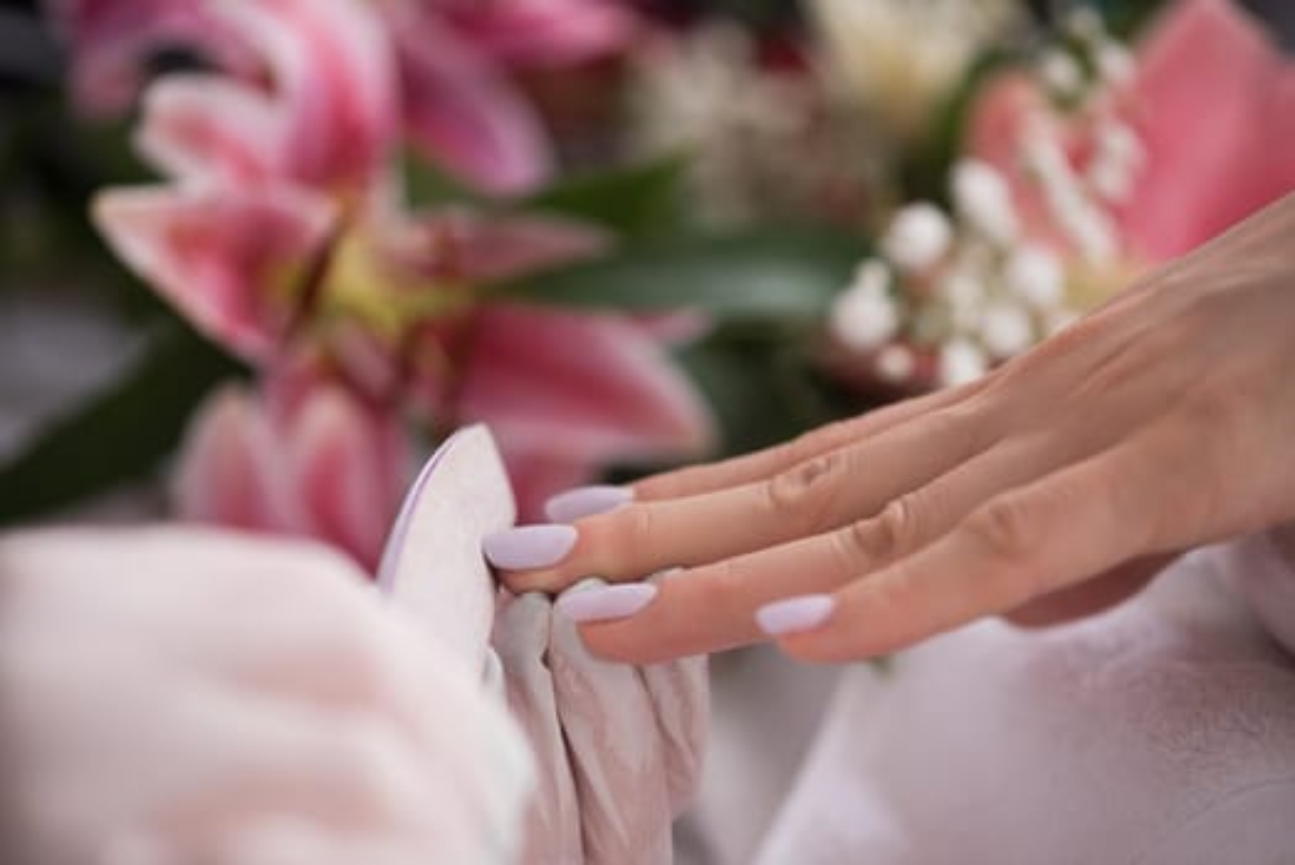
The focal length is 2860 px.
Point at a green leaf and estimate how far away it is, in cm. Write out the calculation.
Pixel: (710, 275)
Edge pixels: (497, 290), (863, 255)
Size in the image = √((863 - 497)² + (290 - 255)²) = 368 px
Physical size ≈ 11.3 cm
Distance = focal length · physical size / size in the image = 2860 · 11.3 / 368 = 87.8 cm
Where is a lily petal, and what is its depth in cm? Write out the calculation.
Pixel: (579, 389)
Edge pixels: (470, 357), (710, 426)
Size in the image = √((710 - 470)² + (426 - 357)²) = 250 px
Physical size ≈ 7.6 cm
Distance = focal length · physical size / size in the image = 2860 · 7.6 / 250 = 86.9 cm
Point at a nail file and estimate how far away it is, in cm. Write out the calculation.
Pixel: (451, 544)
Edge pixels: (446, 646), (463, 428)
Size in the image = √((463 - 446)² + (646 - 428)²) = 219 px
Physical size ≈ 4.4 cm
Distance = focal length · physical size / size in the image = 2860 · 4.4 / 219 = 57.5 cm
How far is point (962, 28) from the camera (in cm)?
100.8
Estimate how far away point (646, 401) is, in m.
0.87
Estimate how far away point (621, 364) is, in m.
0.87
